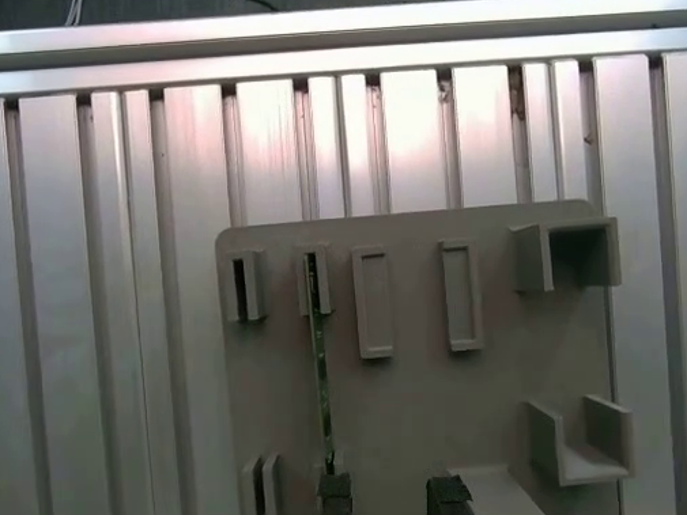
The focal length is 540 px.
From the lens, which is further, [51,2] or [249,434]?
[51,2]

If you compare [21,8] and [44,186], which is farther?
[21,8]

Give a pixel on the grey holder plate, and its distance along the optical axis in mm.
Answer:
(494, 408), 286 mm

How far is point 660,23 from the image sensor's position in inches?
12.03

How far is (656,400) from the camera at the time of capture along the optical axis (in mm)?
292

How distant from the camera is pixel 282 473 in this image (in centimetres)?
28.5

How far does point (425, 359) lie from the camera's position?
28.8cm

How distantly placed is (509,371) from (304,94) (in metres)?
0.192

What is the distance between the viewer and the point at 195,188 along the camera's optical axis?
30.2 centimetres

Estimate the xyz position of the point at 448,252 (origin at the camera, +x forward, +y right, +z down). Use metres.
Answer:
(0.282, 0.055, -0.003)

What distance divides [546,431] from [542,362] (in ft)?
0.135

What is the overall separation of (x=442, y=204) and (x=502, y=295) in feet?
0.195

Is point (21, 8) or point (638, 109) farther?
point (21, 8)

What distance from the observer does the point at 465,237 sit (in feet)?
0.953

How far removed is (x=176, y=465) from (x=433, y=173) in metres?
0.216

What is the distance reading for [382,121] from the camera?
306 millimetres

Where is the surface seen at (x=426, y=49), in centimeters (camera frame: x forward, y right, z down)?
(30.3, 4.6, -11.4)

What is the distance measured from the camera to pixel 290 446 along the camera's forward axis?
11.27 inches
